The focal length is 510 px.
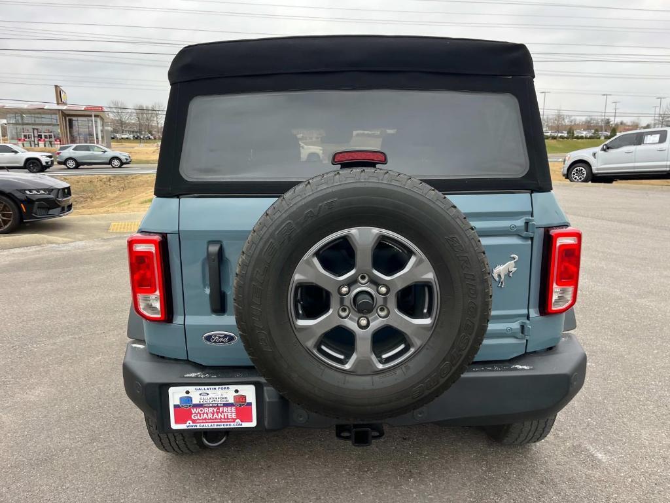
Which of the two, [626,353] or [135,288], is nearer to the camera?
[135,288]

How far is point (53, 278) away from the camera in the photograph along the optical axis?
21.1 feet

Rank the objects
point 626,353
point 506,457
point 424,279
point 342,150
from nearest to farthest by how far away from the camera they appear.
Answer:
point 424,279
point 342,150
point 506,457
point 626,353

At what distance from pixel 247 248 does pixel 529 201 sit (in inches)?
48.9

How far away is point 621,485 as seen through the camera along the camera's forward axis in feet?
7.98

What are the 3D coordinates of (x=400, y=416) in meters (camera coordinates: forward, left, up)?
(2.11, -0.27, -0.69)

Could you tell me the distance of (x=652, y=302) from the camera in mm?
5328

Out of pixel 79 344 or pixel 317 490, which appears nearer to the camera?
pixel 317 490

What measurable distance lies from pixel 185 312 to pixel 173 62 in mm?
1124

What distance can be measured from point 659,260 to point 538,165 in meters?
6.17

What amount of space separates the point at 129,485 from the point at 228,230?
4.56 ft

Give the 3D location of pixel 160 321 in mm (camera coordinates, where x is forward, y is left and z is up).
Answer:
(2211, 763, -305)

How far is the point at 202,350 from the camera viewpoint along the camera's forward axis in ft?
7.28

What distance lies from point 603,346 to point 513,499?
7.68ft

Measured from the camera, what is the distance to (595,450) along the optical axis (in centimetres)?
273

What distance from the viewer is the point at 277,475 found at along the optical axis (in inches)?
99.6

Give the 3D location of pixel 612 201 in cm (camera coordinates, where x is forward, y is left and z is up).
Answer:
(1357, -746, 134)

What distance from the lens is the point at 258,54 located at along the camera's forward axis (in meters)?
2.21

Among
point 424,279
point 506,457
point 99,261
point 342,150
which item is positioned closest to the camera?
point 424,279

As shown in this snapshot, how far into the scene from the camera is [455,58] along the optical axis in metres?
2.21

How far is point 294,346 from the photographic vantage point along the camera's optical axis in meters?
1.89

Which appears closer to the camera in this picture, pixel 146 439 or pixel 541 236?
pixel 541 236

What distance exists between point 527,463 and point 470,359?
43.5 inches
